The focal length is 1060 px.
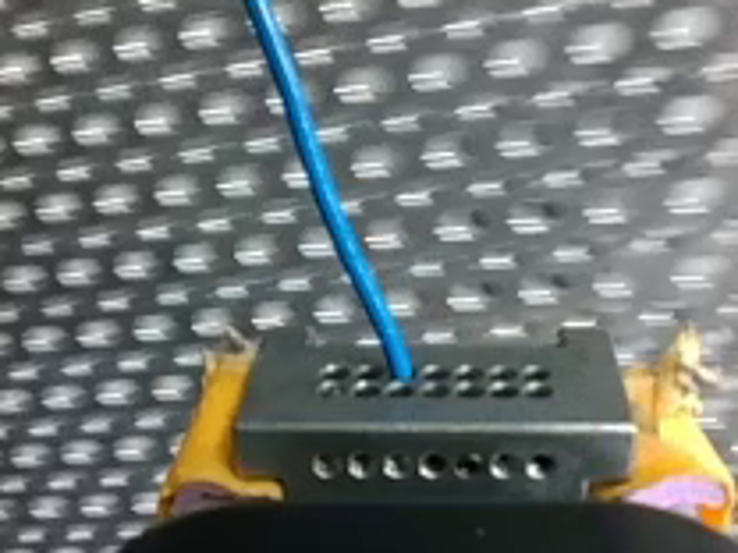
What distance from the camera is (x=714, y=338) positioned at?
0.269m

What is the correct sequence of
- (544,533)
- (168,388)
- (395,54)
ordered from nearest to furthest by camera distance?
(544,533), (395,54), (168,388)

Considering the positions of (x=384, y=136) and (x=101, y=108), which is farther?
(x=101, y=108)

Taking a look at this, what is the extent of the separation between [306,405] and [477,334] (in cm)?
17.9

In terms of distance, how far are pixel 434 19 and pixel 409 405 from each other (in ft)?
0.554

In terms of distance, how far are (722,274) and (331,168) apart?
0.346 ft

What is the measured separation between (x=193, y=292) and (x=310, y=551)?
0.237 m

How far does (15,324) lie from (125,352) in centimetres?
3.8

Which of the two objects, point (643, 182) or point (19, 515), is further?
point (19, 515)

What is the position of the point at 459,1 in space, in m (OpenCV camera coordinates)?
(0.022, -0.067, 0.261)

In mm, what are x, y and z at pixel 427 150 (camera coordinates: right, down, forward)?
(15, -33, 277)

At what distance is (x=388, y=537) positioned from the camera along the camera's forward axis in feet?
0.279

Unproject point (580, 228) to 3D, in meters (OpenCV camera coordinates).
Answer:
(0.054, -0.012, 0.271)

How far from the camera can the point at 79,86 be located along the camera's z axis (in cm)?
30.4

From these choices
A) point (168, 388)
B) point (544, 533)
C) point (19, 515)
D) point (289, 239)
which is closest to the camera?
point (544, 533)

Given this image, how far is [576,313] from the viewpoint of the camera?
10.99 inches

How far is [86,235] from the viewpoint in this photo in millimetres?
319

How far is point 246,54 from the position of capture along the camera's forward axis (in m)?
0.284

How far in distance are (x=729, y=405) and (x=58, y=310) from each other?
0.200 m

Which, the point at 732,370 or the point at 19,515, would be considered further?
the point at 19,515

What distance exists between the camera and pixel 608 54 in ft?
0.832

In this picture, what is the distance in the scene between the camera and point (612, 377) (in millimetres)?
118

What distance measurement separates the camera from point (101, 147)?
0.308m
